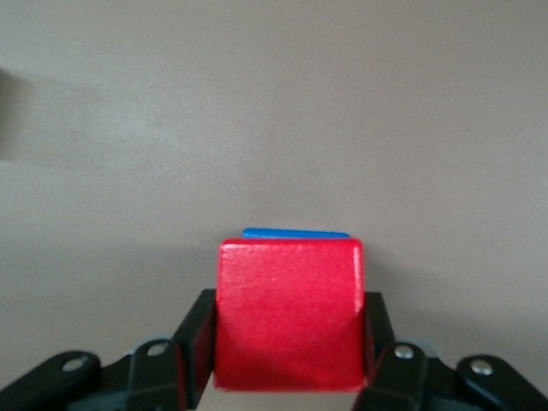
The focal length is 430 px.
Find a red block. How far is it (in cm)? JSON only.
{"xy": [289, 297], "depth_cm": 14.6}
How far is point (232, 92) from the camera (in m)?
0.255
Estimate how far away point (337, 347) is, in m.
0.141
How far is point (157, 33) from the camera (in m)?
0.262
